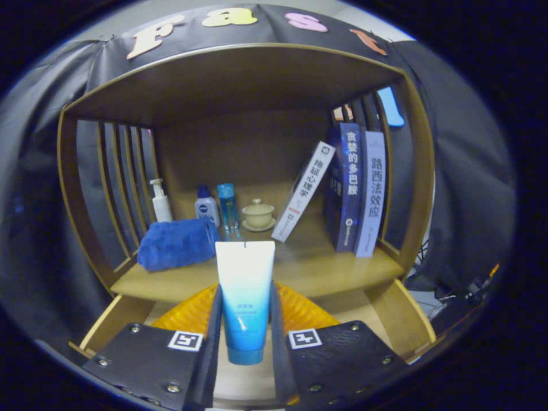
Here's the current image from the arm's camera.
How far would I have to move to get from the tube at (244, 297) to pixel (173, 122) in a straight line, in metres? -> 0.550 metres
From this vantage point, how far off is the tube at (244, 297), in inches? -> 4.1 inches
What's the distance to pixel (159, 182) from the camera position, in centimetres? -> 40.8 centimetres
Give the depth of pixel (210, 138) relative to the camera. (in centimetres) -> 47.8 centimetres
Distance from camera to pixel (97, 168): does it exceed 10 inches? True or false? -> True
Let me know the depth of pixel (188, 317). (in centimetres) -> 7.2 centimetres
